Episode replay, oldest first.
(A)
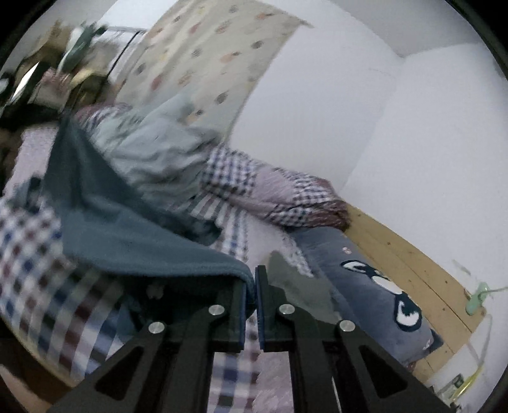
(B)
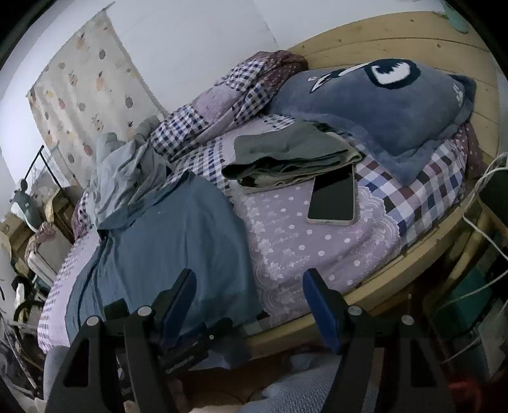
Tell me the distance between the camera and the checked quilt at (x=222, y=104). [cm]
The camera is separated from the checked quilt at (x=222, y=104) by 89.3 cm.
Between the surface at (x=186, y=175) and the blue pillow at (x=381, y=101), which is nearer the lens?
Of the two, the blue pillow at (x=381, y=101) and the surface at (x=186, y=175), the one nearest the camera is the blue pillow at (x=381, y=101).
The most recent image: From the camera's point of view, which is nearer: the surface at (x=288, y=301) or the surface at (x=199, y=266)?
Between the surface at (x=199, y=266) and the surface at (x=288, y=301), the nearer to the camera turns out to be the surface at (x=288, y=301).
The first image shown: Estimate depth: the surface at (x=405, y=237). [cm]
The surface at (x=405, y=237) lies at roughly 78.2 cm from the camera.
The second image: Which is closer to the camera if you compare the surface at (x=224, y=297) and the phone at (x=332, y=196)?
Of the phone at (x=332, y=196) and the surface at (x=224, y=297), the one nearer the lens is the surface at (x=224, y=297).
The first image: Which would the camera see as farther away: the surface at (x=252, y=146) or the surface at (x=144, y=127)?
Comparing the surface at (x=252, y=146) with the surface at (x=144, y=127), the object at greater depth is the surface at (x=252, y=146).
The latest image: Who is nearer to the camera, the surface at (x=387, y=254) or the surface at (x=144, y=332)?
From the camera's viewpoint, the closer of the surface at (x=387, y=254) and the surface at (x=144, y=332) is the surface at (x=144, y=332).
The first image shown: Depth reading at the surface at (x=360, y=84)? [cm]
From where the picture was taken, the surface at (x=360, y=84) is about 122.3 cm away.
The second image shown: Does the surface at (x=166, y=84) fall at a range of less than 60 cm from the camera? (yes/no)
No
